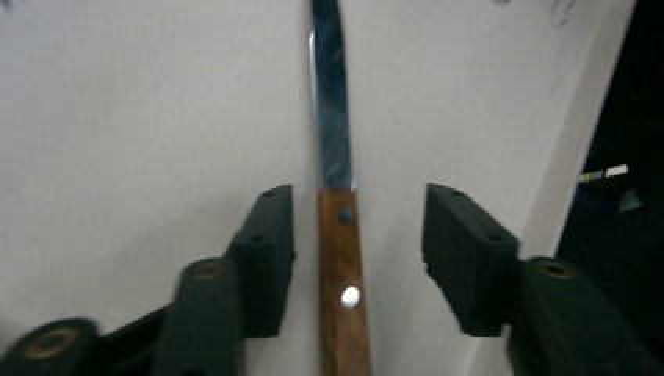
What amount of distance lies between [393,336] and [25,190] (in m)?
0.129

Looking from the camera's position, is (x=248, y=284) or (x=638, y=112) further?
(x=638, y=112)

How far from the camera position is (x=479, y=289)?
71 mm

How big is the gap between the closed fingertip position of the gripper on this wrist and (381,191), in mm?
31

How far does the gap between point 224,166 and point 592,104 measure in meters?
0.212

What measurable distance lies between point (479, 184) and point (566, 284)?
0.108 meters

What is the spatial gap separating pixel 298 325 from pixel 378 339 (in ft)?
0.107

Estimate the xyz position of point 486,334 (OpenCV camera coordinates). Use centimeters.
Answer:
(3.5, 3.3, 7.6)

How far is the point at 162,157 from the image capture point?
0.110 metres

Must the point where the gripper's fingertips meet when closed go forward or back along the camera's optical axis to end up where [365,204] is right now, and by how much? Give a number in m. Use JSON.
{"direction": "forward", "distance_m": 0.024}

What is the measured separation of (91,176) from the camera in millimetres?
102

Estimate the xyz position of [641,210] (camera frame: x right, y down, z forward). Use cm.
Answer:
(20.7, 1.5, 22.6)

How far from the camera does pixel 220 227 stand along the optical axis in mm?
114

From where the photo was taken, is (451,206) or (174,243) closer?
(451,206)

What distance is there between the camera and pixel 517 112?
186mm

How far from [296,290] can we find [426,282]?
0.186 ft

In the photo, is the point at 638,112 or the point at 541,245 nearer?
the point at 541,245

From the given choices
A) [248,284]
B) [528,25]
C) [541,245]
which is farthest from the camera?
[528,25]

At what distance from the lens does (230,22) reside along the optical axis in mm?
129

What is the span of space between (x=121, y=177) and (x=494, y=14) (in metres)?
0.206

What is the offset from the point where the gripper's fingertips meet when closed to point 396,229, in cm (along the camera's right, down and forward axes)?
(1.7, 1.0, 2.8)

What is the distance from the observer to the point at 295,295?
0.119 metres

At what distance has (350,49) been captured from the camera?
148mm

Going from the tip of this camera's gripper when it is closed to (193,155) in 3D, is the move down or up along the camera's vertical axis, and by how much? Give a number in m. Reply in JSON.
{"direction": "up", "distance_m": 0.018}

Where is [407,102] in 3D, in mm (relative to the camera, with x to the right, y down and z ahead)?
(35, -39, 156)

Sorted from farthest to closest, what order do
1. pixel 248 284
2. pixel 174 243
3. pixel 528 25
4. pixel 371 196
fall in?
pixel 528 25, pixel 371 196, pixel 174 243, pixel 248 284

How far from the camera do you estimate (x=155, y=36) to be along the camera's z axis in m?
0.117
